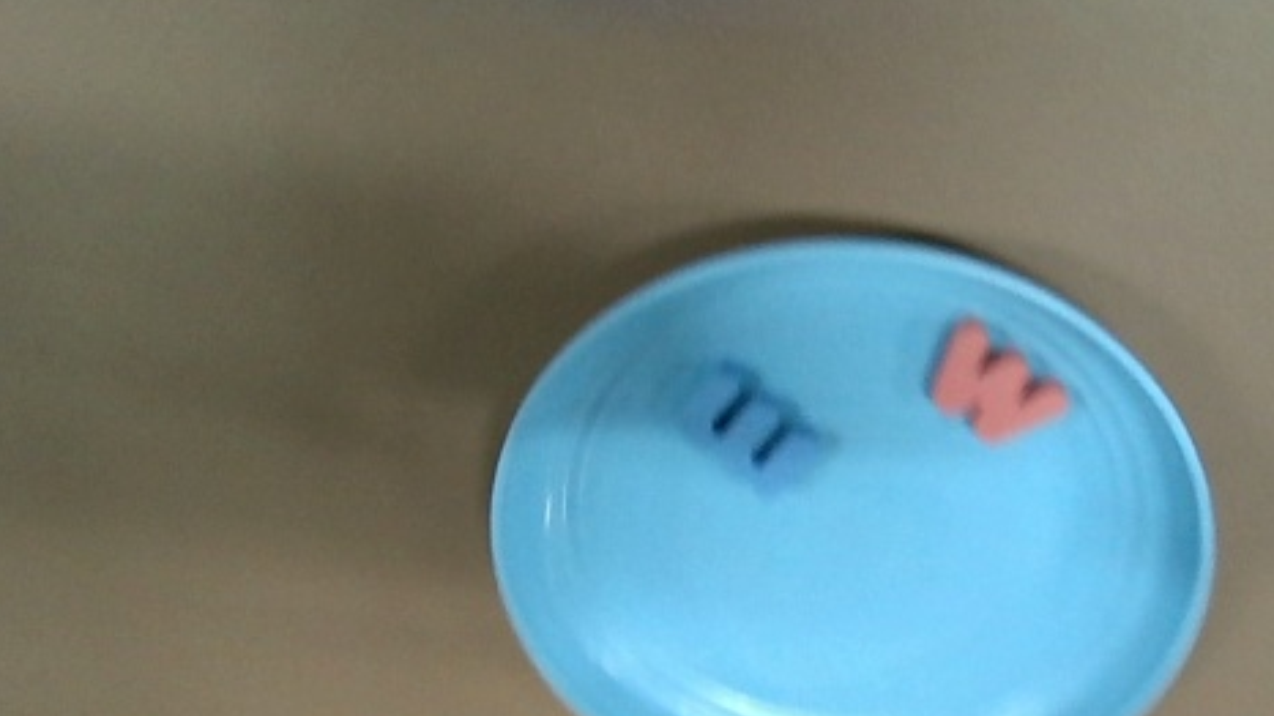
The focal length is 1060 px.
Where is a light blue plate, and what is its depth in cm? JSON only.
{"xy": [900, 635], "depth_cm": 32.7}
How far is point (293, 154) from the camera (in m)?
0.264
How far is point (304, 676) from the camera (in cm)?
36.8
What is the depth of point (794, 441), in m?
0.284
